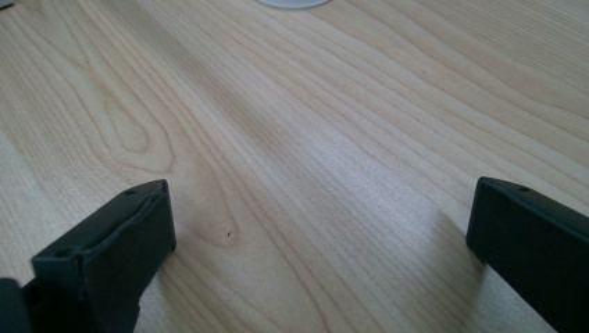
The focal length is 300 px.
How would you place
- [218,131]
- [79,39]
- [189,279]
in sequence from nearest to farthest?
[189,279]
[218,131]
[79,39]

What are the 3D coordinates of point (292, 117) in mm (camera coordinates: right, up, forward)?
(-1, 19, 118)

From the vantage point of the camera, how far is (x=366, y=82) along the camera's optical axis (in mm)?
126

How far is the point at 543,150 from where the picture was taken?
11.1cm

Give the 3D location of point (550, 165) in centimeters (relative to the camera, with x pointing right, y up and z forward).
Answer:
(9.3, 0.0, 10.8)

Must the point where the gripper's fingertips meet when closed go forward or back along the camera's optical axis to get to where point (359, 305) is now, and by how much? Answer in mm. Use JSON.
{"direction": "back", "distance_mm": 25}

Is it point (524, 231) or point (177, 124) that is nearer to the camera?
point (524, 231)

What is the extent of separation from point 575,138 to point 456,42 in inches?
2.40

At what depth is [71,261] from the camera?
0.050 m

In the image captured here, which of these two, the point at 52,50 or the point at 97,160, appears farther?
the point at 52,50

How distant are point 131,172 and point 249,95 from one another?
2.09 inches

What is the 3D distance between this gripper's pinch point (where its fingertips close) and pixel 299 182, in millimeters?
10

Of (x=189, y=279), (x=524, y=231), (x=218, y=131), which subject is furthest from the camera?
(x=218, y=131)

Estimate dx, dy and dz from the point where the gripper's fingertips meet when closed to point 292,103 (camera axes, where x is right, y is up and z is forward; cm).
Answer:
(-0.9, 3.2, 0.8)

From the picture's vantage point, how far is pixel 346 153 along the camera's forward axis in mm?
111

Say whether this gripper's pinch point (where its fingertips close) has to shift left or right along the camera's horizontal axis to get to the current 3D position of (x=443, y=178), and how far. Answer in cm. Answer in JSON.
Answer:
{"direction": "right", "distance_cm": 4.4}

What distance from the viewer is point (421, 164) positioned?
0.108 meters

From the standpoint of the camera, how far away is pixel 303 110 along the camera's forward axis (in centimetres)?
11.9

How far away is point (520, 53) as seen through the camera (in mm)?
133

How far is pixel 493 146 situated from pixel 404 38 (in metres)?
0.062

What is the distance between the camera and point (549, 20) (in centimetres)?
14.3

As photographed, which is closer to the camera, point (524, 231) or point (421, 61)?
point (524, 231)

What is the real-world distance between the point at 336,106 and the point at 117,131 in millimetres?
85

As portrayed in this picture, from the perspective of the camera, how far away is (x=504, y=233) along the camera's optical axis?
7.2 cm

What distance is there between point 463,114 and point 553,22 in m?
0.077

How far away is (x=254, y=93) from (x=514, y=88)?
108mm

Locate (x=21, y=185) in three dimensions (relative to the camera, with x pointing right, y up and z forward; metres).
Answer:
(-0.095, -0.007, 0.105)
